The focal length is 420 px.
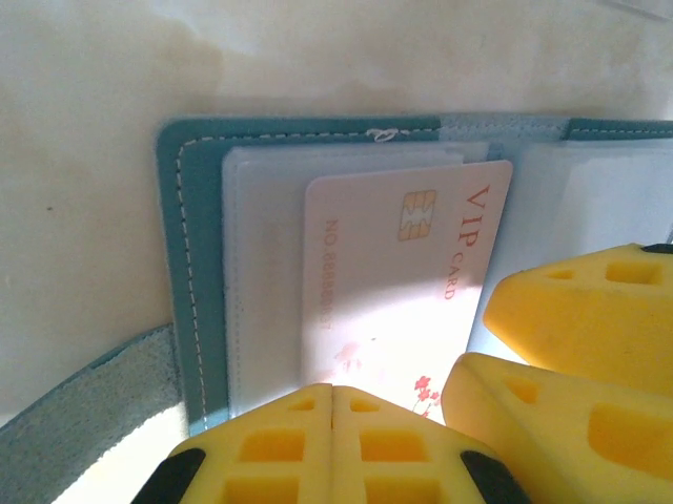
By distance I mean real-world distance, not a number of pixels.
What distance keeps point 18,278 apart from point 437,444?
0.247 feet

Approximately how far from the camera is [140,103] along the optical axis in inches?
2.61

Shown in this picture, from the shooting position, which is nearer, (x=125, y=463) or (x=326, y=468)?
(x=326, y=468)

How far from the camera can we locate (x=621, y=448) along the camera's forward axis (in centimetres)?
6.2

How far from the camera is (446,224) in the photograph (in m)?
0.10

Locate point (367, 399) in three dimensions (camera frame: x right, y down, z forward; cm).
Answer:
(0.8, 2.9, 8.3)

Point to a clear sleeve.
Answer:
(263, 261)

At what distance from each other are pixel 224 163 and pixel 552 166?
0.08m

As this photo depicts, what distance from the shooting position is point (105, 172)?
68mm

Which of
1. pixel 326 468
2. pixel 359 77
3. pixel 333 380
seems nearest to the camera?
pixel 326 468

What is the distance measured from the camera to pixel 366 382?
11.0cm

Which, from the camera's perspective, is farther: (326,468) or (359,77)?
(359,77)

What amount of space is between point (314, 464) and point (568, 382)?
1.70 inches

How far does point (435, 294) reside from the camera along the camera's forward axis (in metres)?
0.11

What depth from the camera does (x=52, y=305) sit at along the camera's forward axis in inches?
2.90

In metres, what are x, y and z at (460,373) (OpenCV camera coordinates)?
(0.026, 0.023, 0.081)

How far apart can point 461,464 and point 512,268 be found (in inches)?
2.59

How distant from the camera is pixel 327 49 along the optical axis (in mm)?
76
